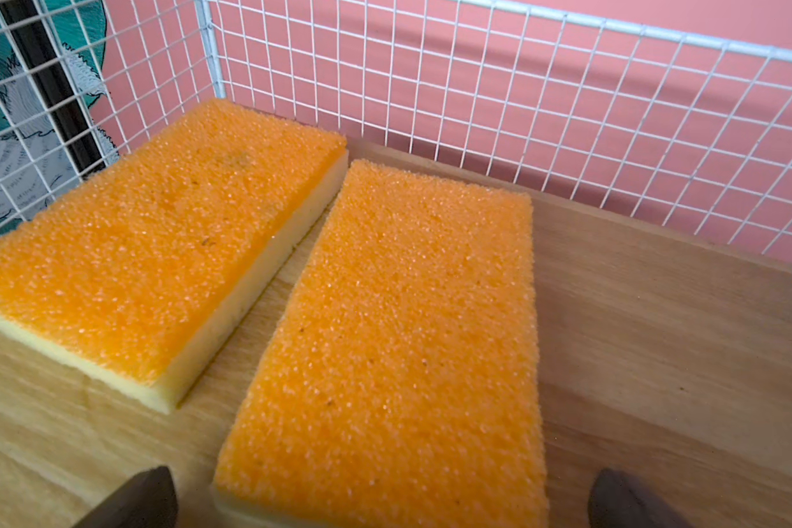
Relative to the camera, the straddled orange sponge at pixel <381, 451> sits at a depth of 9.3 centimetres.
